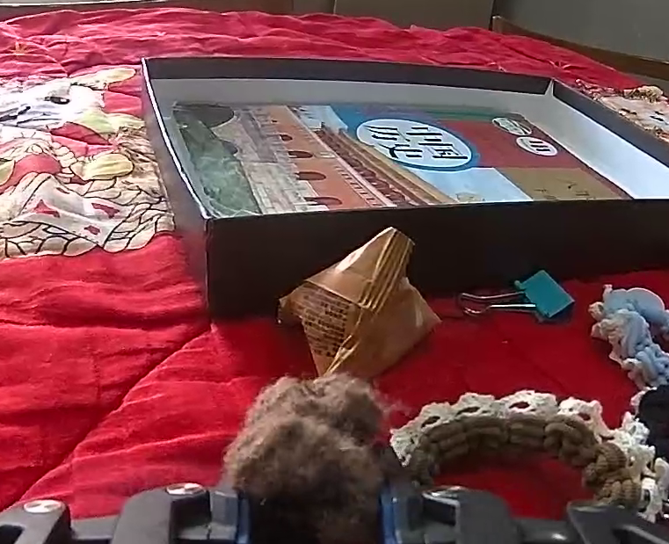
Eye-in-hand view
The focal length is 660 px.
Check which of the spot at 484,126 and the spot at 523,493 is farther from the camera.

the spot at 484,126

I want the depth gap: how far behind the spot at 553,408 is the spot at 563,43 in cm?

80 cm

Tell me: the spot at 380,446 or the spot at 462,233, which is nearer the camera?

the spot at 380,446

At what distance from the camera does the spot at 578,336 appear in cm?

26 cm

